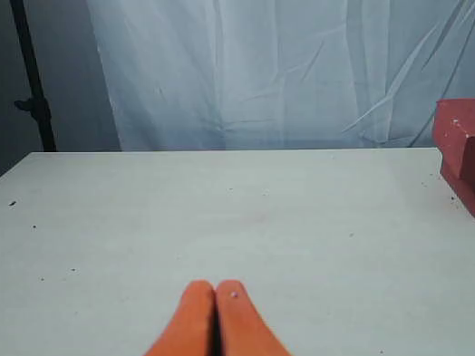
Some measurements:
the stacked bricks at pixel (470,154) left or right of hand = Right.
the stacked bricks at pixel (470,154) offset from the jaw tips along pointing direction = 0.34 metres.
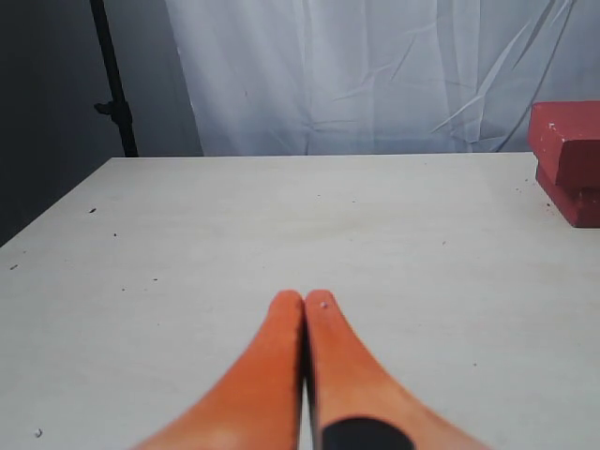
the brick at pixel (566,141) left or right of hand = Right.
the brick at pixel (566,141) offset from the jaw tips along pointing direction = 0.34 metres.
